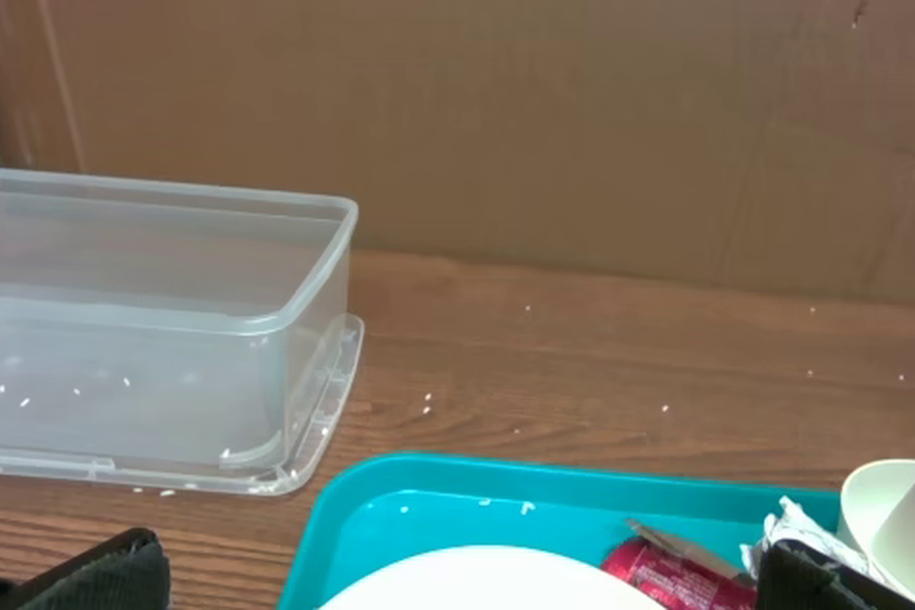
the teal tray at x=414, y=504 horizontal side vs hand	Left
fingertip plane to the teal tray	188 mm
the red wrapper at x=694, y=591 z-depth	276 mm
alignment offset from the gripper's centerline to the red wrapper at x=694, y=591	103 mm right / 149 mm down
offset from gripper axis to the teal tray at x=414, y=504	26 mm left / 149 mm down
